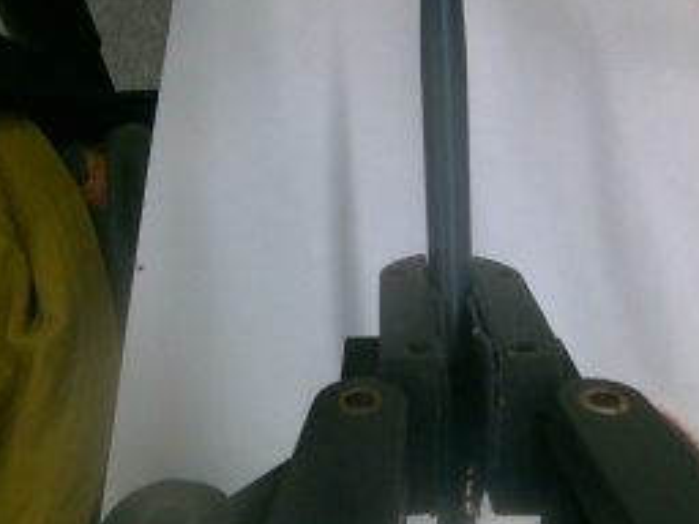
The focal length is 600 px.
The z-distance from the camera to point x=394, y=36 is 23.9 cm.
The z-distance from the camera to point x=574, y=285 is 19.3 cm.
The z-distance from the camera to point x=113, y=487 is 18.4 cm.
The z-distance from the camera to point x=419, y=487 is 7.8 cm.
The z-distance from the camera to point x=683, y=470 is 5.6 cm.
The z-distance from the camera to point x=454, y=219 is 8.9 cm.
